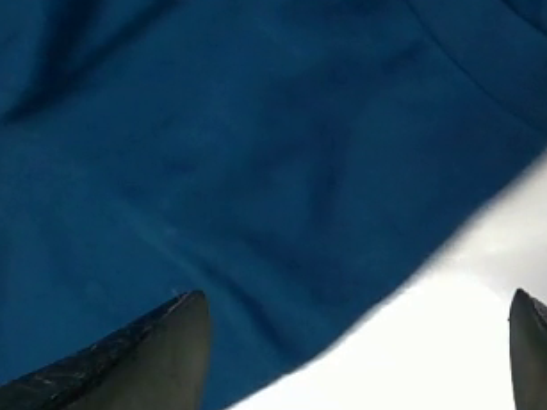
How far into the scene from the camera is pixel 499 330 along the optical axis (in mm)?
210

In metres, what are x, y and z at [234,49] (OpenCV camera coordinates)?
(-0.012, -0.052, 0.240)

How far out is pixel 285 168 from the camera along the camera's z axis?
23.6 centimetres

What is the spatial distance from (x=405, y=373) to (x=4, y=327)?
0.550 ft

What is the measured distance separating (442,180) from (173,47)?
10.5 centimetres

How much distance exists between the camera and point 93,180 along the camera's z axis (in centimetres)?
27.2

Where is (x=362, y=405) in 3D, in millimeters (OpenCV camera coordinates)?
(30, 68, 234)

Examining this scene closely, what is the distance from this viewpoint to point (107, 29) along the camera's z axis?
261 mm

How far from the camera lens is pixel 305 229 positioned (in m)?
0.234

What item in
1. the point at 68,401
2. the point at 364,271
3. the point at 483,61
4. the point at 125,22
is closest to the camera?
the point at 68,401

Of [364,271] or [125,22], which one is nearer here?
[364,271]

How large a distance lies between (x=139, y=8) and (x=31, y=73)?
0.048 meters

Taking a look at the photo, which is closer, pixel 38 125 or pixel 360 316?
pixel 360 316

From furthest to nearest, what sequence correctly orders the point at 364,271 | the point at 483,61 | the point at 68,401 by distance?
the point at 364,271 > the point at 483,61 > the point at 68,401

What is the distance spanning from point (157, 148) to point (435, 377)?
12.5cm

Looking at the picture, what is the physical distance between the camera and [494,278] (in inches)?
8.22

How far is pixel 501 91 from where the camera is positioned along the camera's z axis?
0.659ft

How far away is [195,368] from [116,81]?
0.149 metres

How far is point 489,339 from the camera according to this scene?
212 mm

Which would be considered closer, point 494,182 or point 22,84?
point 494,182

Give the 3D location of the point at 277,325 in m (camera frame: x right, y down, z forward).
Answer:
(0.002, 0.041, 0.242)

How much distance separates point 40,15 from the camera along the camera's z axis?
259 mm

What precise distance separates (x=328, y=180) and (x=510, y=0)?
0.079 metres
